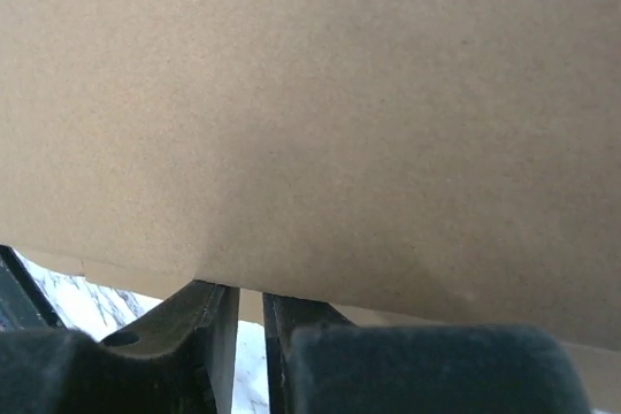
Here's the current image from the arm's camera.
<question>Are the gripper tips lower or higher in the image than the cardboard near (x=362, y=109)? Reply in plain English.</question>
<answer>The gripper tips are lower in the image.</answer>
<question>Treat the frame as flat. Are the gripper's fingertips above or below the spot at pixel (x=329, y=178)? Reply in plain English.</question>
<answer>In the frame, the gripper's fingertips are below the spot at pixel (x=329, y=178).</answer>
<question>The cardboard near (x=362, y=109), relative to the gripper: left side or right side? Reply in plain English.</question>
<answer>That's right.</answer>
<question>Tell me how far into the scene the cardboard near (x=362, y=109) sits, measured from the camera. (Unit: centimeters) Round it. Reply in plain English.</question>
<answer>The camera is 8 centimetres from the cardboard near (x=362, y=109).</answer>
